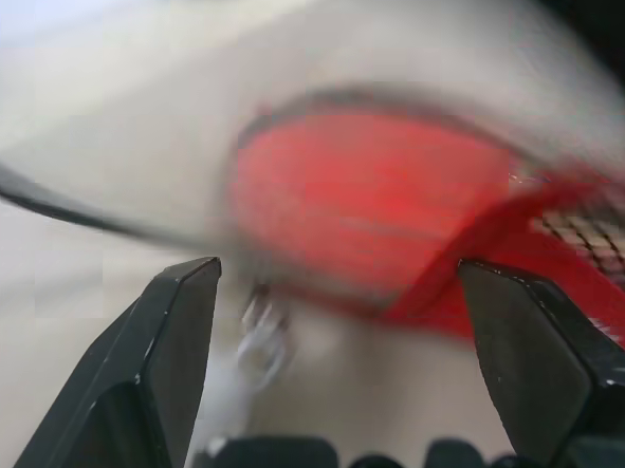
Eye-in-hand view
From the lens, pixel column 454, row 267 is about 11.3 cm away.
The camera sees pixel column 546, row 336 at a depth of 6.8 cm.
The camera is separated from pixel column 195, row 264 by 9.3 cm.
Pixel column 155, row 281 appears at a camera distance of 7.7 cm.
